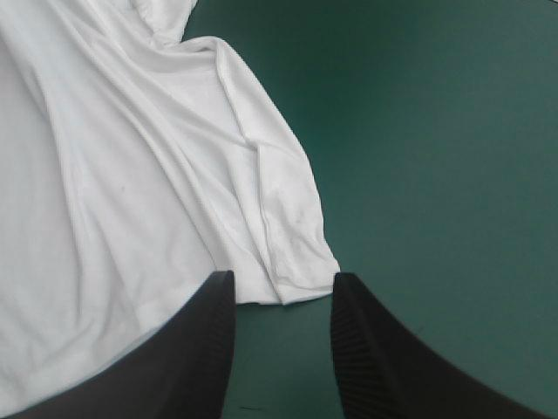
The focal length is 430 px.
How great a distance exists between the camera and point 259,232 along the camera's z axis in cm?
38.2

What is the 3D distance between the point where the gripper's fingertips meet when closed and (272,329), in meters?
0.248

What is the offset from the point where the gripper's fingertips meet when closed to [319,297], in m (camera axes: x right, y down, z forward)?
(0.033, 0.059, 0.242)

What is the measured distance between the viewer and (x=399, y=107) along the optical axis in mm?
442

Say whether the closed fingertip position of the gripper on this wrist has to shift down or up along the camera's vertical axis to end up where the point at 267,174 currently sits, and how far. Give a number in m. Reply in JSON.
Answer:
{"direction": "up", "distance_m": 0.047}

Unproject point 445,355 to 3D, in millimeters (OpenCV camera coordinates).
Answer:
(131, 130, 341)

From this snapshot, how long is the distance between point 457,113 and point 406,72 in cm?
6.9

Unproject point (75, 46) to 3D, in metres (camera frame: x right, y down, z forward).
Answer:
(-0.226, -0.159, 0.485)

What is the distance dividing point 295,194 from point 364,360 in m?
0.318

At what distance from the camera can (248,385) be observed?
339 millimetres

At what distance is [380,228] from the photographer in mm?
388

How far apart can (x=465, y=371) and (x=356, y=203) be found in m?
0.159

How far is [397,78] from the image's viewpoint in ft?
1.503

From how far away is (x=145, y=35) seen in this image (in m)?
0.497

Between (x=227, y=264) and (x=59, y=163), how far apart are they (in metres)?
0.202

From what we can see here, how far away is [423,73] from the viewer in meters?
0.458

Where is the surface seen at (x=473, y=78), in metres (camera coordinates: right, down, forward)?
(0.202, -0.114, 0.450)

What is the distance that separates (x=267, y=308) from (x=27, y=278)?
8.39 inches

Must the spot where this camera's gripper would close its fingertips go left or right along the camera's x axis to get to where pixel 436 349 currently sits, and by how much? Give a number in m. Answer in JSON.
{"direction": "right", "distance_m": 0.123}

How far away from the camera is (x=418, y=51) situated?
47.1 centimetres

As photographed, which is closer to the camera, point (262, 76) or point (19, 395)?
point (19, 395)

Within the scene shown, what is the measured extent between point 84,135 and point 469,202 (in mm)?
376

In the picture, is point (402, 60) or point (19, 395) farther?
point (402, 60)

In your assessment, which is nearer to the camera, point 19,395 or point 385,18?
point 19,395

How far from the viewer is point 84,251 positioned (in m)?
0.383
